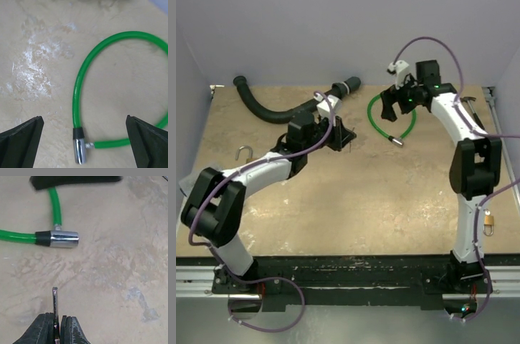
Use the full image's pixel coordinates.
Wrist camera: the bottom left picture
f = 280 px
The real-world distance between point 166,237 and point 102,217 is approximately 12.1 cm.
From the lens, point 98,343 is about 33.5 cm away.
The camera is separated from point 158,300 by 40.4 cm.
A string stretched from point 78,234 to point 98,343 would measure 16.1 cm.
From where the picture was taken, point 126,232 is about 45.0 cm away.
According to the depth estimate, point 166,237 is 48.0 cm from the camera.
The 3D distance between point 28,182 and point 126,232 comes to 17.2 cm.
